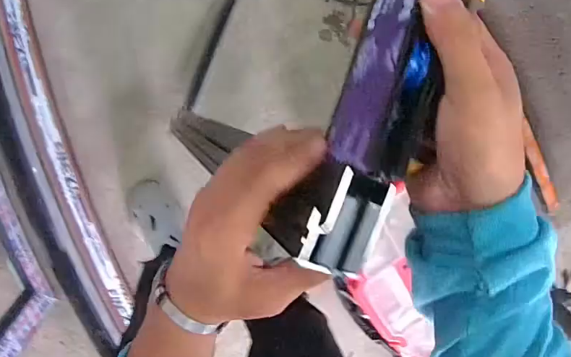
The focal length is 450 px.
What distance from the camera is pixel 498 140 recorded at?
18.8 centimetres

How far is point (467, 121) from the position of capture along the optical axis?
0.610ft

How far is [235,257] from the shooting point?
0.779 feet

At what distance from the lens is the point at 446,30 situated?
181mm

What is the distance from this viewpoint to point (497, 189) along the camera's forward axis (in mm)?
195

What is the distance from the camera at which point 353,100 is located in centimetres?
21.8
